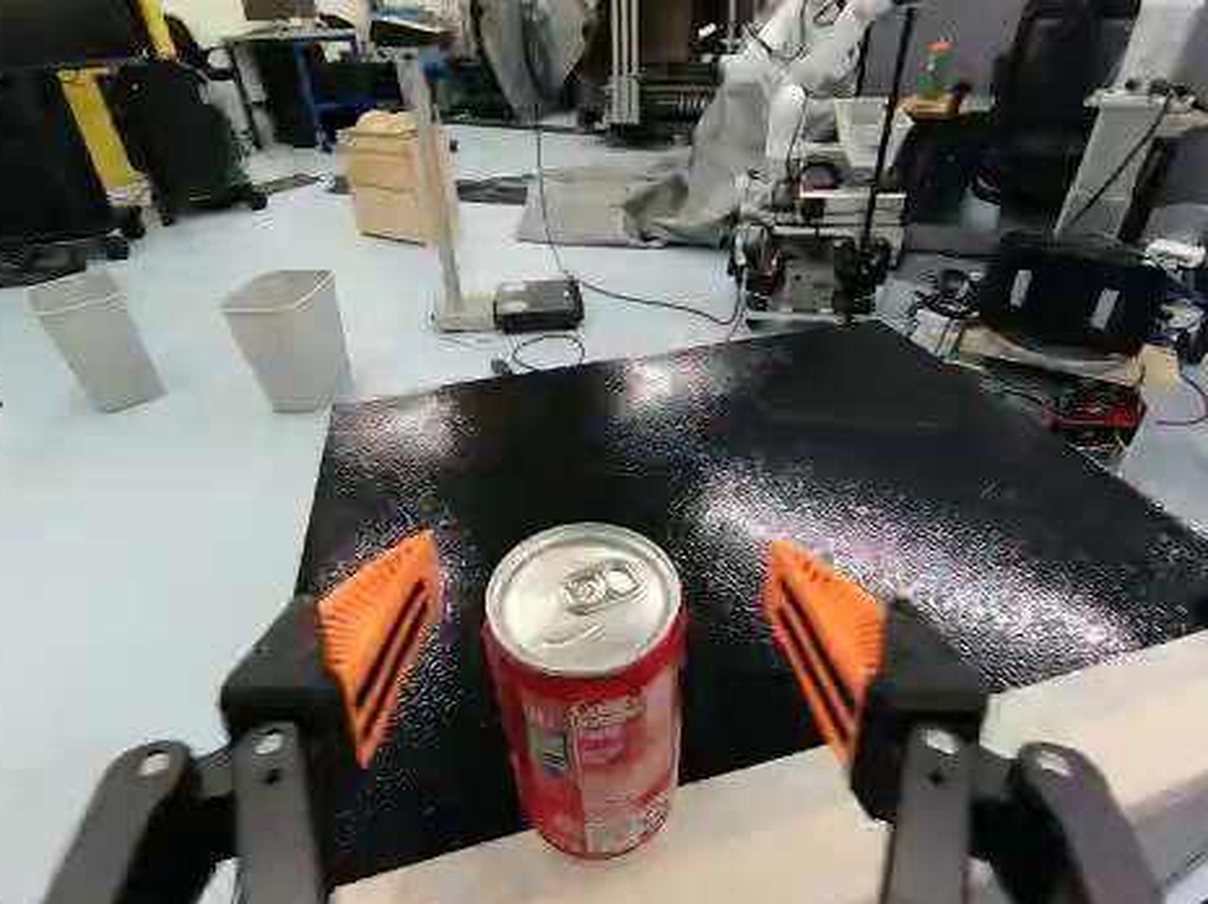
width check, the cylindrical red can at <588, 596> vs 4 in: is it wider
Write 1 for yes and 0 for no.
0
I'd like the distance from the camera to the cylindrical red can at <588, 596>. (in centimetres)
18
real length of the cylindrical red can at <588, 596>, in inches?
4
